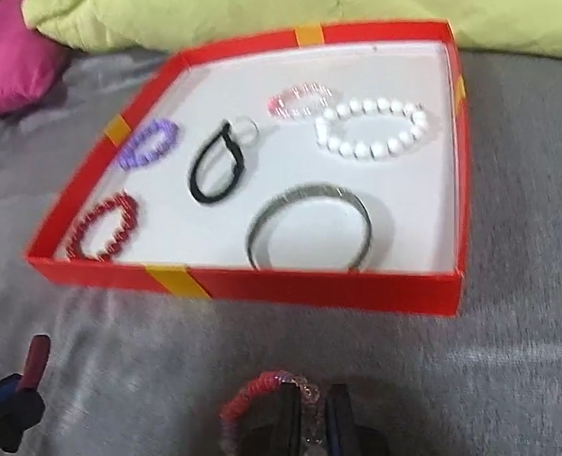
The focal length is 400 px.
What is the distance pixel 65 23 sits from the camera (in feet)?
1.477

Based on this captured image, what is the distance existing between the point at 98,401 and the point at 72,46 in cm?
51.0

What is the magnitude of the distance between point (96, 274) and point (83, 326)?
33 mm

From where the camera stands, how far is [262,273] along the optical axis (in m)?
0.164

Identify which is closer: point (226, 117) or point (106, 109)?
point (226, 117)

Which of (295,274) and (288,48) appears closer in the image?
(295,274)

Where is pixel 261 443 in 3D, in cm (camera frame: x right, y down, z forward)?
(-0.5, 5.2, 8.8)

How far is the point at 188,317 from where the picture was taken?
193 mm

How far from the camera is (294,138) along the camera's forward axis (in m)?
0.262

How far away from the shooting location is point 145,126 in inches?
13.54

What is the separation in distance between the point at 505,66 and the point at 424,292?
0.251m

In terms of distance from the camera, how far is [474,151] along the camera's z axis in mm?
218

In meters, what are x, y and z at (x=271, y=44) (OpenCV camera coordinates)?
(-0.011, -0.177, 0.358)

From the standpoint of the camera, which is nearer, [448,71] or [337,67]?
[448,71]

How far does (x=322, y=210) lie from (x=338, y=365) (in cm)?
8.5

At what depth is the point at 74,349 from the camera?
0.668ft

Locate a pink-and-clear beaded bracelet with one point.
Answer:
(265,385)

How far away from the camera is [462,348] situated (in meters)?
0.143
